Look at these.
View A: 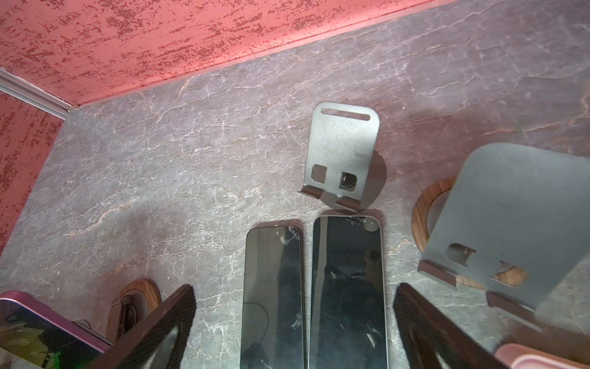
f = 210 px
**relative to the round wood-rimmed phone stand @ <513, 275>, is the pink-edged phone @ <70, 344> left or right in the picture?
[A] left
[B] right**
[A] left

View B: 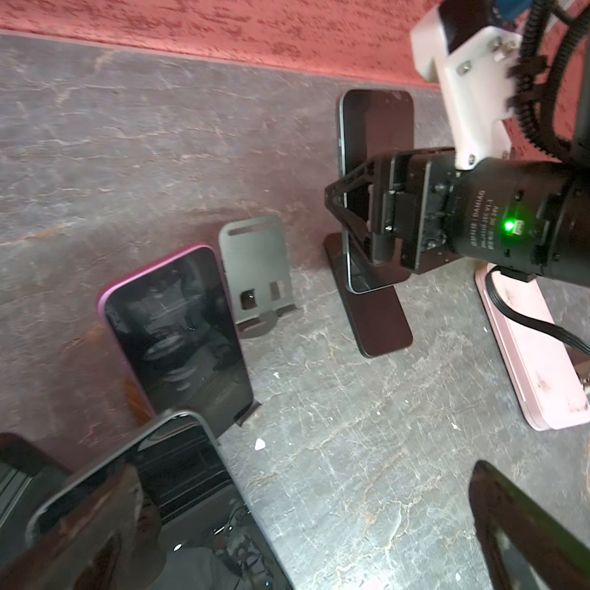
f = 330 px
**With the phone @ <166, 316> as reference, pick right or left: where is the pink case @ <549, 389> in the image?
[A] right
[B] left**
[A] right

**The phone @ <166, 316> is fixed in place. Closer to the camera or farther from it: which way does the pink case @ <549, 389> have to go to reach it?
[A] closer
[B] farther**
[A] closer

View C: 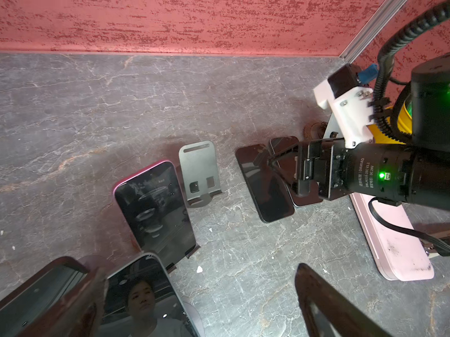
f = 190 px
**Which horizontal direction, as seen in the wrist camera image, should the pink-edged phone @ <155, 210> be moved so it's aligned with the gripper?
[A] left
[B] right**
[B] right

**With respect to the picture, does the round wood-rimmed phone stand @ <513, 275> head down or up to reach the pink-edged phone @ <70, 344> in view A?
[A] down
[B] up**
[A] down

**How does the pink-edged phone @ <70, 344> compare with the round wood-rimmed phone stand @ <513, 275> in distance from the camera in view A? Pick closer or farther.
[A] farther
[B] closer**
[A] farther

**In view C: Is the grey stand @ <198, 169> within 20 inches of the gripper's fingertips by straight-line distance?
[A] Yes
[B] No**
[A] Yes

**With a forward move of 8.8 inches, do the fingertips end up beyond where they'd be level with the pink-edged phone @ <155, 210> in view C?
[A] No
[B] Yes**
[B] Yes

